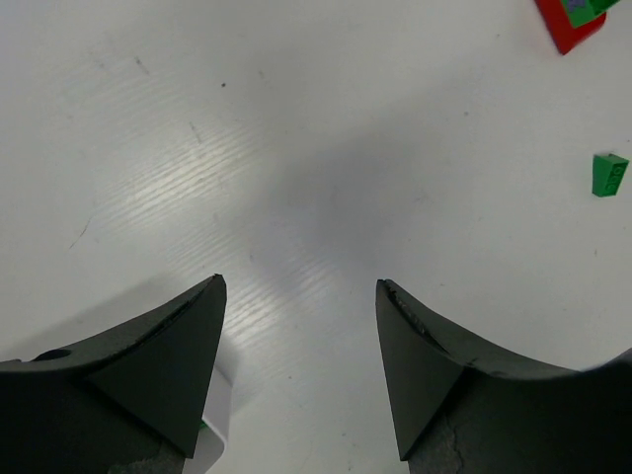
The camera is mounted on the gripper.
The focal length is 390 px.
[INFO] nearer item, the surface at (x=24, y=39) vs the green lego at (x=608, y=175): the surface at (x=24, y=39)
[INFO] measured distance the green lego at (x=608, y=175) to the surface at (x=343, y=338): 26.1 cm
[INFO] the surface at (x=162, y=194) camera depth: 28.8 cm
